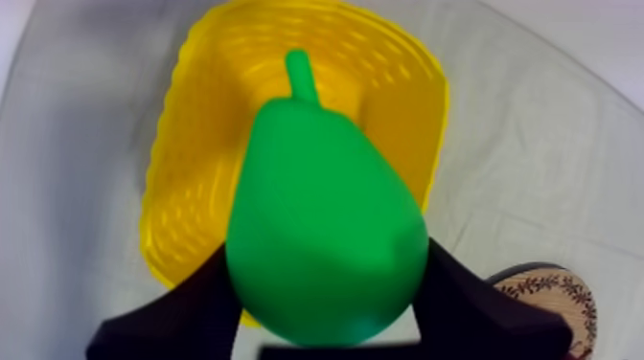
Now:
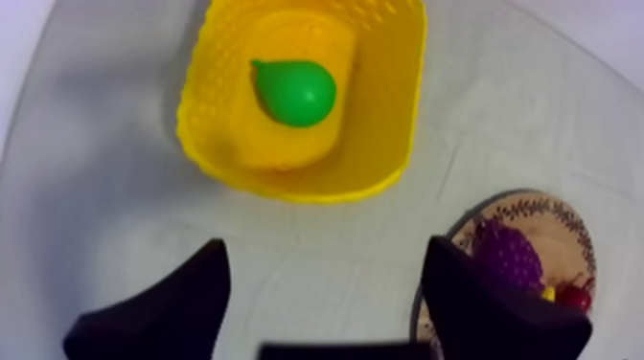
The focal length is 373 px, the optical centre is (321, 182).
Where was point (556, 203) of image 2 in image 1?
[566, 278]
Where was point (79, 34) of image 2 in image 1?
[46, 74]
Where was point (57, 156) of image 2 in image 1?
[34, 212]
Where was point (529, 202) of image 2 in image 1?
[537, 279]
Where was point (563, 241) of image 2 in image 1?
[566, 313]
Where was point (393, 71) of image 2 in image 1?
[402, 155]
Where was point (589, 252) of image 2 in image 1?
[592, 321]
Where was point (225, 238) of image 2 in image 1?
hidden
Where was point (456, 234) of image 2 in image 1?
hidden
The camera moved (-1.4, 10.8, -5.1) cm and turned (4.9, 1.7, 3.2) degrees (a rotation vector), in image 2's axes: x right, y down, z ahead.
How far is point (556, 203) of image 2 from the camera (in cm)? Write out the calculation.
In image 1: (566, 278)
Lens distortion: too large to triangulate
Estimated depth ≈ 43.4 cm
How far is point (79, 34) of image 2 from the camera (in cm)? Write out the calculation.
In image 1: (46, 74)
Lens distortion: too large to triangulate
Estimated depth ≈ 35.8 cm
